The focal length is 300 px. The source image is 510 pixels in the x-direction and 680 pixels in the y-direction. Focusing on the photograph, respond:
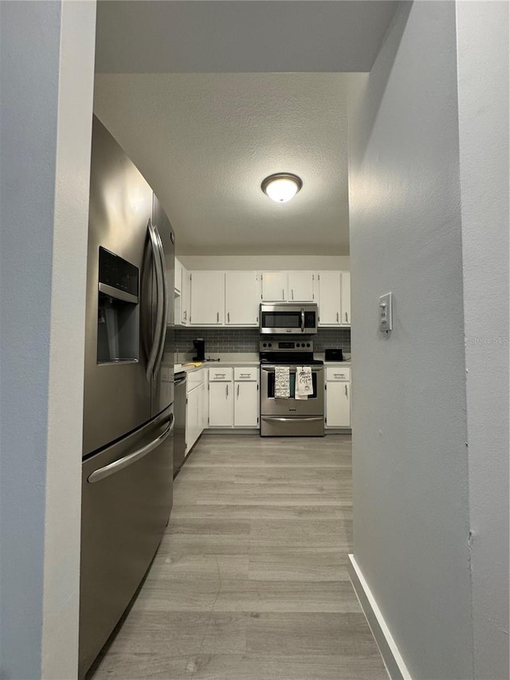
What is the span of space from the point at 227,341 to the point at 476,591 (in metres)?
3.94

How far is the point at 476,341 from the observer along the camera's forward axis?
0.61 metres

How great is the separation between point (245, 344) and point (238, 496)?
2.47 m

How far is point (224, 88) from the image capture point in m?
1.69

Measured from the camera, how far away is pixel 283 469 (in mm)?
2713

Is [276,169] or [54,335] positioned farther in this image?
[276,169]

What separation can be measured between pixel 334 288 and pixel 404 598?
3557 mm

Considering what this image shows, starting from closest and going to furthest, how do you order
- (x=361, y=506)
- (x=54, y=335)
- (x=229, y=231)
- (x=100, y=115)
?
(x=54, y=335) → (x=361, y=506) → (x=100, y=115) → (x=229, y=231)

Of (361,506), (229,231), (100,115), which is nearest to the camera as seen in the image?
(361,506)

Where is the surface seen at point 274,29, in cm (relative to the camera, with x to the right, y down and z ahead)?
(6, -102, 99)

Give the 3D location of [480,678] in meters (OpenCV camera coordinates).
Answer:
(0.44, 0.66, 0.59)

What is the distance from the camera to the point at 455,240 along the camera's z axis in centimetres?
64

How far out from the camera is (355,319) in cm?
137

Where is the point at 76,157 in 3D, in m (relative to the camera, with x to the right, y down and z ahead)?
(-0.38, -0.39, 0.64)

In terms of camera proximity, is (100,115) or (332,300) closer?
(100,115)

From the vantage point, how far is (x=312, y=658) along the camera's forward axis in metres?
1.02

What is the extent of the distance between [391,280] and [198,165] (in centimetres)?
206

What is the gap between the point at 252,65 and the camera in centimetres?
115

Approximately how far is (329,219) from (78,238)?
3215 millimetres

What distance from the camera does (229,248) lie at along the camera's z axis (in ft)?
14.2

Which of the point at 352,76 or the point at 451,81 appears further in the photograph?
the point at 352,76

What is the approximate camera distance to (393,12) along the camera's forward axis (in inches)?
36.9

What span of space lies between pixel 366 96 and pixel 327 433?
3511mm
